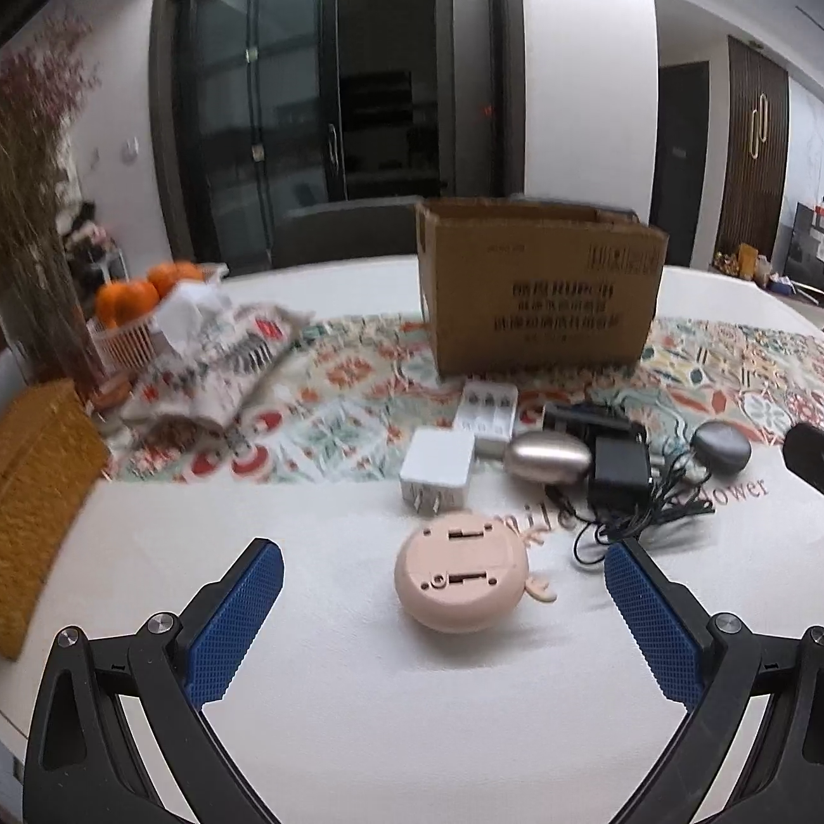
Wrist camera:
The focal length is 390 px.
Suppose a fan blew on the fabric tissue pouch from the side that faces away from the centre of the picture. Which way would it get pushed, right or left? right
If you swept your gaze across the photo from one side edge to the other, which edge, right or left, should you start from to reach the fabric tissue pouch as early as possible? left
If this photo were printed and then turned round through a full circle, which side would the metallic egg-shaped case at x=549, y=457 be on, right or left? right
Always grabbing the rightmost remaining item in view, which of the black adapter at x=619, y=473 or the white battery charger gets picked second? the white battery charger
With sorted(objs, key=lambda o: o.x), would the open cardboard box at x=544, y=285 appear after or before a detection at the image's centre column? after
